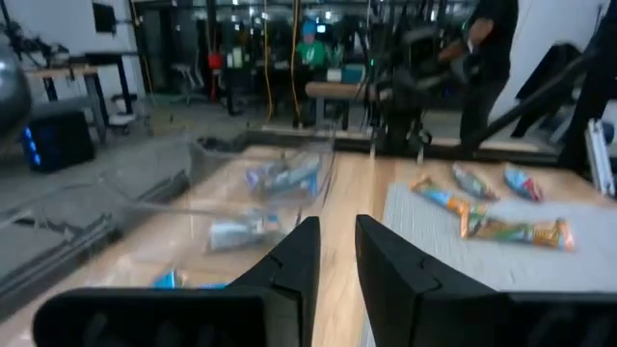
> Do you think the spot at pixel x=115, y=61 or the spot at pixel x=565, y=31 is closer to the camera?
The spot at pixel x=565, y=31.
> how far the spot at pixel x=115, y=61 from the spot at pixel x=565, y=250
Approximately 4.693 m.
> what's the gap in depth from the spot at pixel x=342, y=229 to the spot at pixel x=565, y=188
Approximately 0.131 m.
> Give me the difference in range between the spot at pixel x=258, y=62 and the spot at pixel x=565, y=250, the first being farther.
Approximately 3.438 m.
